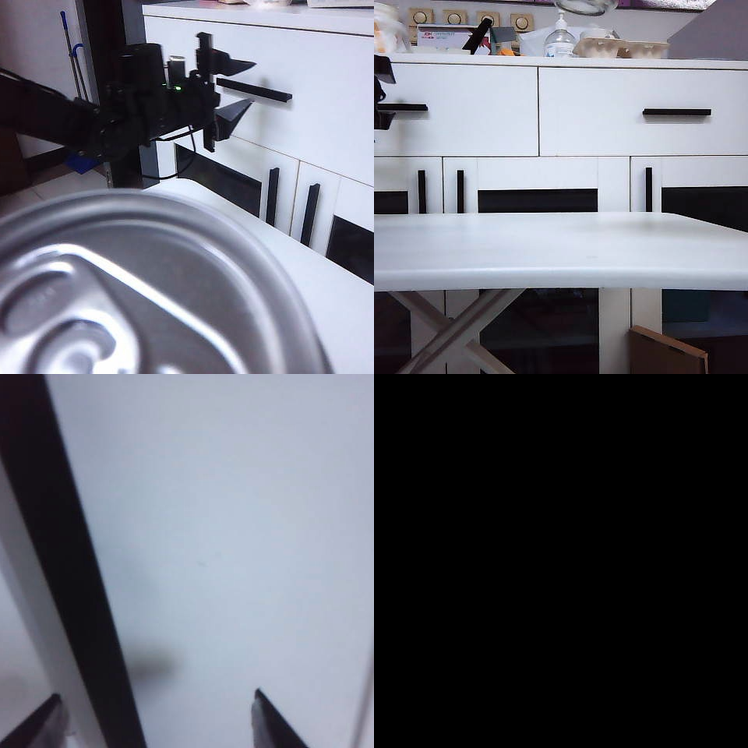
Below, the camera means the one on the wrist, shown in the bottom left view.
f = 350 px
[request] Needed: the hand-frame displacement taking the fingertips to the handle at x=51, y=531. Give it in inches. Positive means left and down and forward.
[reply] (+1.2, -1.5, +1.0)
